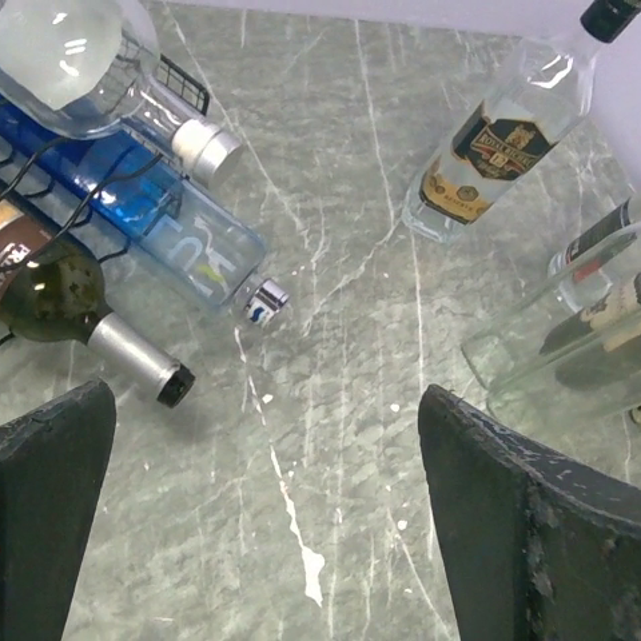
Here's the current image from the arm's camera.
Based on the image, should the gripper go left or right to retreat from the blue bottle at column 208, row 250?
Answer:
Right
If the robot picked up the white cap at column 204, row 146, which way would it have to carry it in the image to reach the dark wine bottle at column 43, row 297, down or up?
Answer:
Down
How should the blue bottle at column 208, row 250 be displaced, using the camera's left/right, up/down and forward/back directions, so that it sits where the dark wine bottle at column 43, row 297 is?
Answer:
96 mm to the left, 35 mm down and 49 mm back
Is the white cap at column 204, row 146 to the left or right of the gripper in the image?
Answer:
Left
